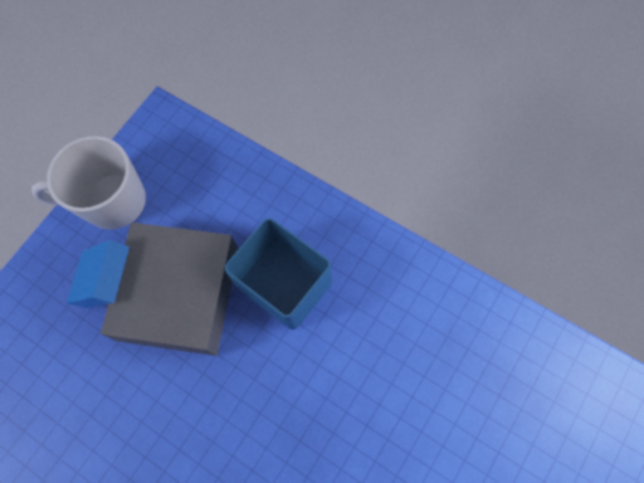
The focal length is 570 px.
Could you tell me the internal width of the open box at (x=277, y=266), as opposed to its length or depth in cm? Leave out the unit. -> 6.5
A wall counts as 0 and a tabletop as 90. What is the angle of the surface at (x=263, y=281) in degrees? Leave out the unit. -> 90
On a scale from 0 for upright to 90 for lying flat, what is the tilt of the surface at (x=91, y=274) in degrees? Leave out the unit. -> 43
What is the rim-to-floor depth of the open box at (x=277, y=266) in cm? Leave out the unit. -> 6.3
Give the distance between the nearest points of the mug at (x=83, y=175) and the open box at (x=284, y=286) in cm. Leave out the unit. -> 13.2
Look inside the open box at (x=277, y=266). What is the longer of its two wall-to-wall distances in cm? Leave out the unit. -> 7.7
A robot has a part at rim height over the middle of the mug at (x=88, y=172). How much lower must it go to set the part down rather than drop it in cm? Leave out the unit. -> 6.9
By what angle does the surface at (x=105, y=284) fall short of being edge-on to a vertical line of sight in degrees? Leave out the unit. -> 47
